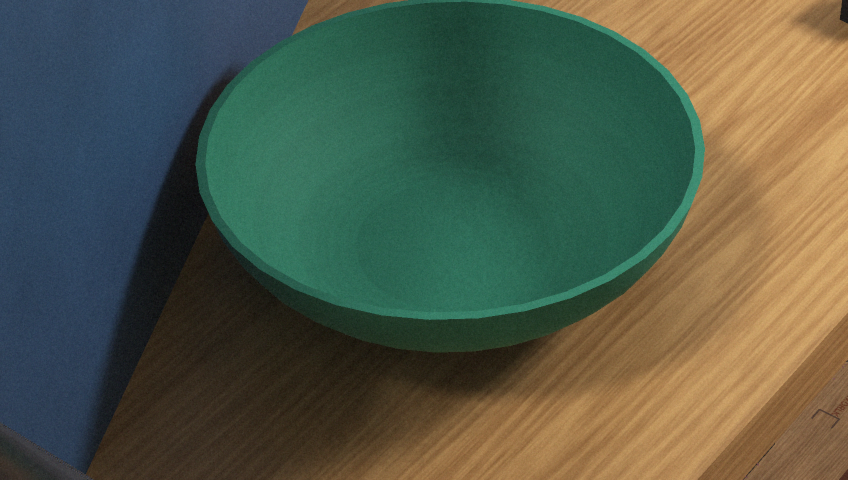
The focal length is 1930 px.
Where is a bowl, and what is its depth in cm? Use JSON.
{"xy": [450, 171], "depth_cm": 65.6}
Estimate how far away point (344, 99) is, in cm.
65.8
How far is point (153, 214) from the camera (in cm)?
59.6
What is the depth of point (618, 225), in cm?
62.2
